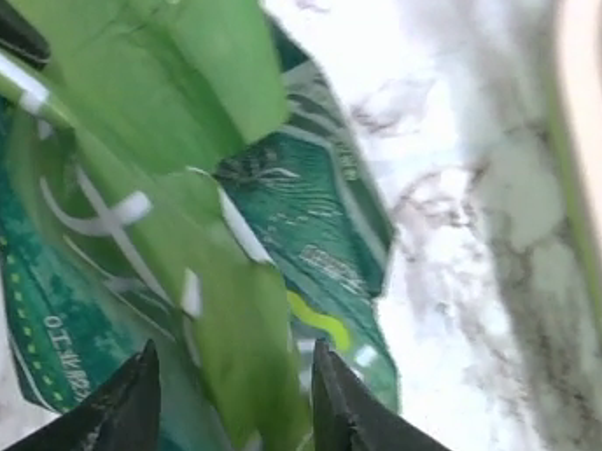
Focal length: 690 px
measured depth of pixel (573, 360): 11.4in.
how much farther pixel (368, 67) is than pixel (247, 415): 6.7in.
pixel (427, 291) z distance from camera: 11.4in.
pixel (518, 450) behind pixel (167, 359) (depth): 5.6in.
